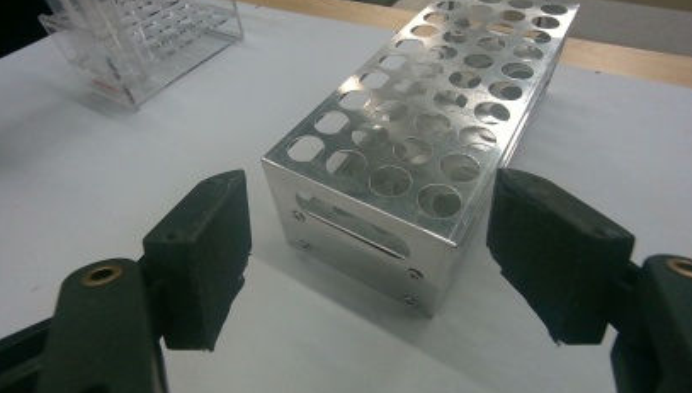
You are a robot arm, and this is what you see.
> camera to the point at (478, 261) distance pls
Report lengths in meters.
0.223m
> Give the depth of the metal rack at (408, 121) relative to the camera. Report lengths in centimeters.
19.5cm
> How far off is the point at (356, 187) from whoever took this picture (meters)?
0.170m
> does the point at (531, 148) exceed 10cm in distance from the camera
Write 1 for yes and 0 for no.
1
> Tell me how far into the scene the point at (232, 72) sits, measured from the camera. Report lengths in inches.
14.9in
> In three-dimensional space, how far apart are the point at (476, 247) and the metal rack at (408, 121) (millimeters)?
93mm
